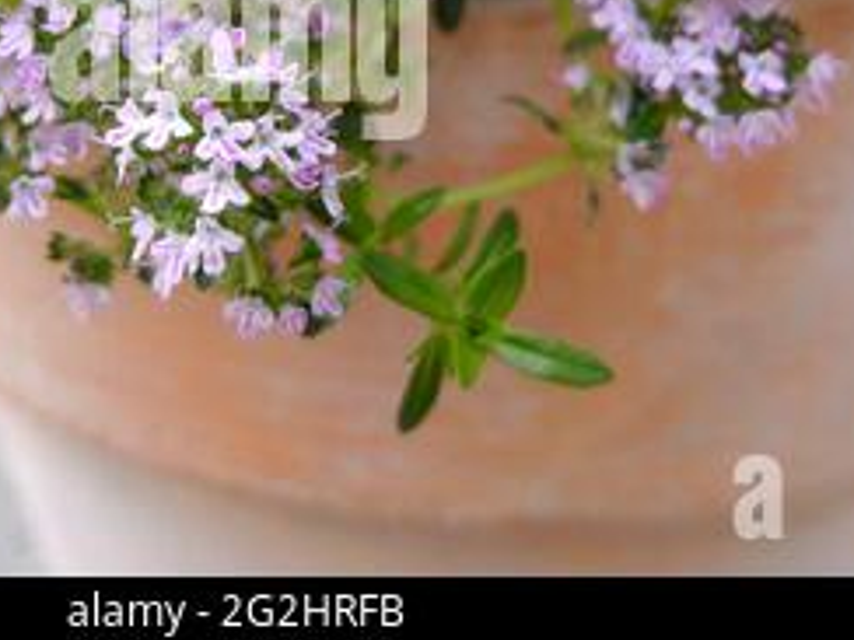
### Let me know the depth of the green leaf at column 551, row 358. Give it in cm. Tell me briefly.
About 29.1 cm from the camera.

### I need the actual distance from the green stem at column 512, row 180 to the green leaf at column 551, row 358, not the on-screen one. Give it in cm. Answer in a sentence.
It's about 2.8 cm.

### How far is the surface at column 411, row 68 away from the surface at column 575, row 463? Give it in cm. Tell me briefly.
Approximately 5.8 cm.

### Give an estimate of the distance between the surface at column 372, row 452 and the surface at column 176, row 197. Give it in cm. Answer in a sentence.
They're about 7.8 cm apart.

### Say which is more distant from the camera: the surface at column 176, row 197 or the surface at column 575, row 463. Answer in a sentence.
It would be the surface at column 575, row 463.

### Estimate depth: the green stem at column 512, row 180. Give it in cm. Answer in a sentence.
The green stem at column 512, row 180 sits about 31.4 cm away.

